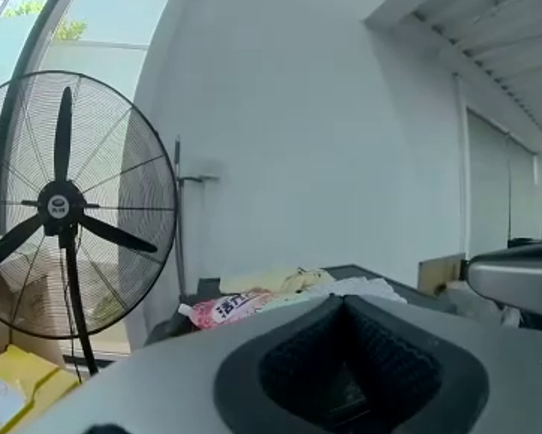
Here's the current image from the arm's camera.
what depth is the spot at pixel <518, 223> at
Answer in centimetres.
Close to 213.5 centimetres.
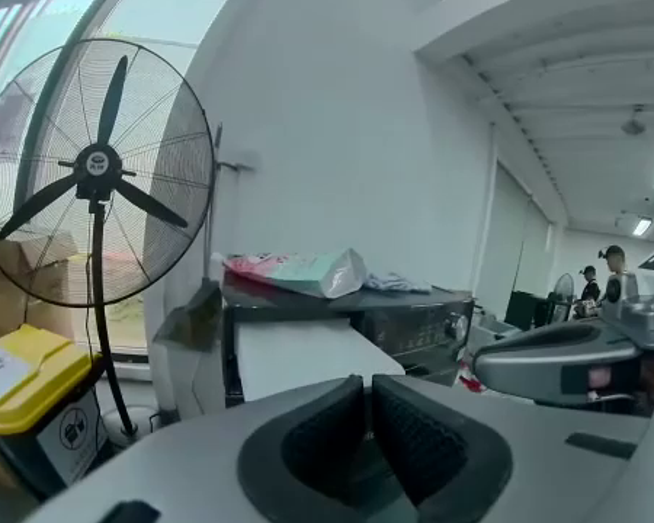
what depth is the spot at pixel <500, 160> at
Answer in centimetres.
Close to 190.1 centimetres.
